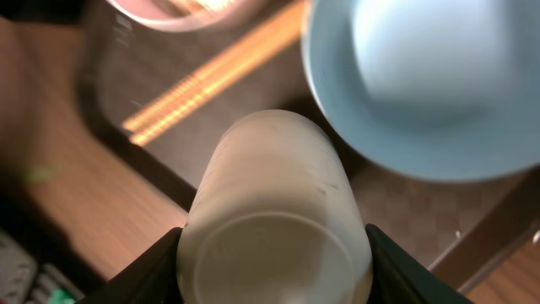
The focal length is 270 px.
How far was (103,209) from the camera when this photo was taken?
9.59 inches

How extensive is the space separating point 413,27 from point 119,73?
0.671ft

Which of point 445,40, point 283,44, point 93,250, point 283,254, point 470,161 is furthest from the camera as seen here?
point 93,250

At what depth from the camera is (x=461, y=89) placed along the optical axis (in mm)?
148

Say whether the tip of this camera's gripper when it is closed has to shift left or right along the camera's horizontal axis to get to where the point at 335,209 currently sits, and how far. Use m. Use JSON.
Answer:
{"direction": "right", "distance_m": 0.018}

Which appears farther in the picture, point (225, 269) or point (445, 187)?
point (445, 187)

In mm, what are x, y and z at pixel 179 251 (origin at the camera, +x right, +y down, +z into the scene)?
(-24, 27, 75)

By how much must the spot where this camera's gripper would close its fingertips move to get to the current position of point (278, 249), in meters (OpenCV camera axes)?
(0.003, -0.011, -0.028)

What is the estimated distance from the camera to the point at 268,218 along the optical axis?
6.6 centimetres

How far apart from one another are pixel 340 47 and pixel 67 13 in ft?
0.626

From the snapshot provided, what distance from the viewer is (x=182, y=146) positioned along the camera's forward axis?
0.206 m

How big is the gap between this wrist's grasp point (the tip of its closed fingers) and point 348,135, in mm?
63

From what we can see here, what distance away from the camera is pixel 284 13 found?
169 millimetres

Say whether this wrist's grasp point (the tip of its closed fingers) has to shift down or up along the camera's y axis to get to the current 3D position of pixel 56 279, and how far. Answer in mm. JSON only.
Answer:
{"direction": "down", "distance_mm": 84}

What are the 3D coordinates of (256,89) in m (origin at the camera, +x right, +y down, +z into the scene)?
(-0.008, -0.040, 0.183)

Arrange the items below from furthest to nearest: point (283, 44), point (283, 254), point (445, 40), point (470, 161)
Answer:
point (283, 44)
point (445, 40)
point (470, 161)
point (283, 254)

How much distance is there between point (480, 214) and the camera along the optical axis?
0.156 meters

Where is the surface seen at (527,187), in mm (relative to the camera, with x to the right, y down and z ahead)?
(141, 20, 147)

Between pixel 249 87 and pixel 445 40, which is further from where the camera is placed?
pixel 249 87

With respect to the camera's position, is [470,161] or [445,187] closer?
[470,161]

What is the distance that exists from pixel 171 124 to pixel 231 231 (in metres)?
0.156

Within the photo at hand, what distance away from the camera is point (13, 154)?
26.6 centimetres

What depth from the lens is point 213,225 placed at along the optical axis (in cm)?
6.8

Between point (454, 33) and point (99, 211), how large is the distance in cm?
29.5

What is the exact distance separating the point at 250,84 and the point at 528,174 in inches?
6.57

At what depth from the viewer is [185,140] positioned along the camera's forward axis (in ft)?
0.670

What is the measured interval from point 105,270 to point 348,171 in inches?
9.48
